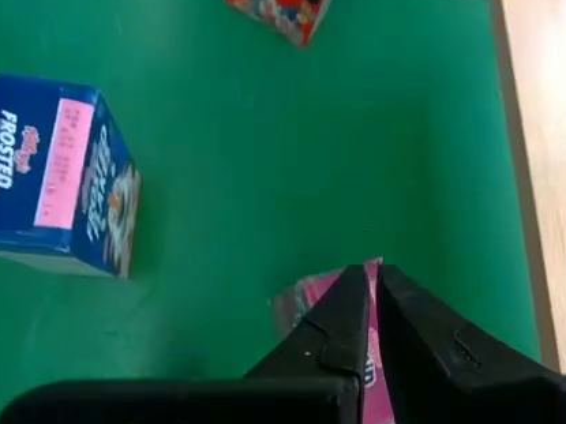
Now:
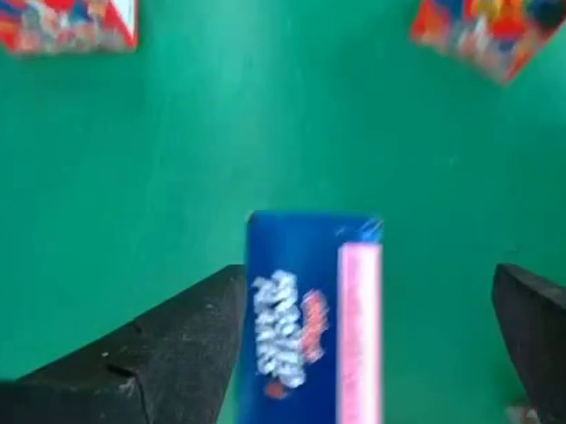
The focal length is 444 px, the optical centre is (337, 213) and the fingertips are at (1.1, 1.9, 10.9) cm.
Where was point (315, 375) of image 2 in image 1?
[22, 182]
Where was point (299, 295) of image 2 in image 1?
[17, 128]
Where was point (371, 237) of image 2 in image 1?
[91, 101]
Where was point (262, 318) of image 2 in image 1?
out of view
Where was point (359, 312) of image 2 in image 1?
[68, 145]
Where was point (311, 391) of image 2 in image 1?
[18, 193]
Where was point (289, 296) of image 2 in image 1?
[9, 128]
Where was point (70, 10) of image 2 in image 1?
out of view
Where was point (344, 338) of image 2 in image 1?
[51, 160]
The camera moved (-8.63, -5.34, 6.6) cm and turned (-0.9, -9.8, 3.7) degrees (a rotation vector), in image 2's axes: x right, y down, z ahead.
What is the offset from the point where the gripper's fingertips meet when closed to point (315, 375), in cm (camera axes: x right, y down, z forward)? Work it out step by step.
Match in image 1: (22, 182)
Lens distortion: small
Without the rotation = (22, 182) rotated by (0.9, 9.8, -3.7) degrees = (123, 194)
Disparity in x = 123 - 315 = -192 px
Pixels from centre = 123 - 337 = -214 px
Depth = (focal length * move right - pixels from centre * move ahead) / disparity = (444 * (-8.63) - (-214) * 6.6) / (-192) = (-3831.72 - (-1412.4)) / (-192) = -2419.32 / (-192) = 12.6 cm
Right of the camera = (x - centre x) * depth / focal length = (315 - 337) * 12.6 / 444 = -0.6 cm
Down from the camera = (y - centre y) * depth / focal length = (375 - 213) * 12.6 / 444 = 4.6 cm
Offset = (right, down, depth) - fingertips = (-0.6, 4.6, 12.6) - (1.1, 1.9, 10.9) = (-1.7, 2.7, 1.7) cm
If I closed now, would that point be between the fingertips? no
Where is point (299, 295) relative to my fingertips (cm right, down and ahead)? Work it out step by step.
Match in image 1: (17, 128)
Lens distortion: small
Without the rotation = (17, 128) rotated by (0.9, 9.8, -3.7) degrees = (116, 146)
Disparity in x = 116 - 299 = -183 px
Pixels from centre = 116 - 337 = -221 px
Depth = (focal length * move right - pixels from centre * move ahead) / disparity = (444 * (-8.63) - (-221) * 6.6) / (-183) = (-3831.72 - (-1458.6)) / (-183) = -2373.12 / (-183) = 13.0 cm
Right of the camera = (x - centre x) * depth / focal length = (299 - 337) * 13.0 / 444 = -1.1 cm
Down from the camera = (y - centre y) * depth / focal length = (295 - 213) * 13.0 / 444 = 2.4 cm
Offset = (right, down, depth) - fingertips = (-1.1, 2.4, 13.0) - (1.1, 1.9, 10.9) = (-2.2, 0.5, 2.1) cm
If I closed now, would that point be between the fingertips? no
